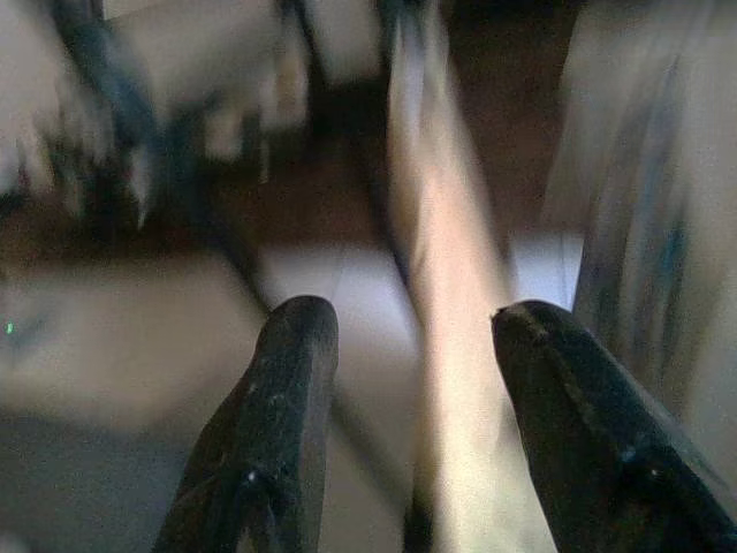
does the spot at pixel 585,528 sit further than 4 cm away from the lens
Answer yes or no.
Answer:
yes
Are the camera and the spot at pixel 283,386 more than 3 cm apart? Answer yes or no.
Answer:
yes
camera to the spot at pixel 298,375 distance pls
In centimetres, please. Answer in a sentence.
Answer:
Seen from the camera, the spot at pixel 298,375 lies at a depth of 7.1 cm.
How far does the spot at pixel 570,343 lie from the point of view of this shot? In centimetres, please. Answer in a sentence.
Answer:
The z-distance from the camera to the spot at pixel 570,343 is 7.9 cm.
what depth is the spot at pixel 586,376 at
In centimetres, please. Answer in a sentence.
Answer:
Looking through the camera, the spot at pixel 586,376 is about 7.1 cm away.
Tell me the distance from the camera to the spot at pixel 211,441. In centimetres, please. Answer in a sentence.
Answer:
The spot at pixel 211,441 lies at roughly 6.2 cm from the camera.
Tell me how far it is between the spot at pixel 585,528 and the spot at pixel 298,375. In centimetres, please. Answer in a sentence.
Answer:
The Euclidean distance from the spot at pixel 585,528 to the spot at pixel 298,375 measures 4.5 cm.
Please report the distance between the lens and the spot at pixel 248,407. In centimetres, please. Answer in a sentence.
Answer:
From where the picture was taken, the spot at pixel 248,407 is about 6.5 cm away.
